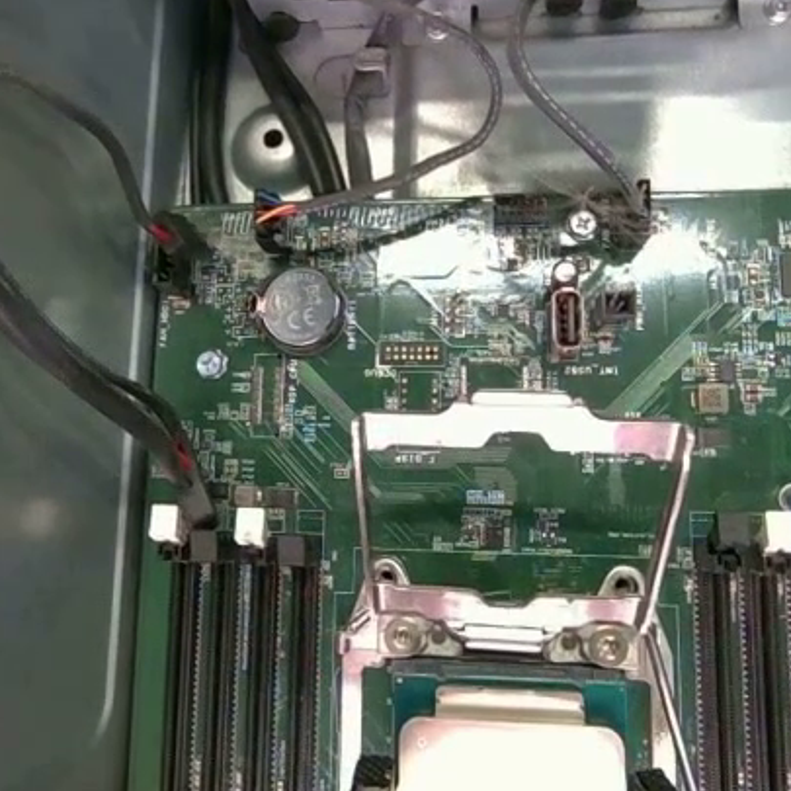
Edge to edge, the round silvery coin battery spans 2.2cm.
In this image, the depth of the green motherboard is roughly 19.6cm.
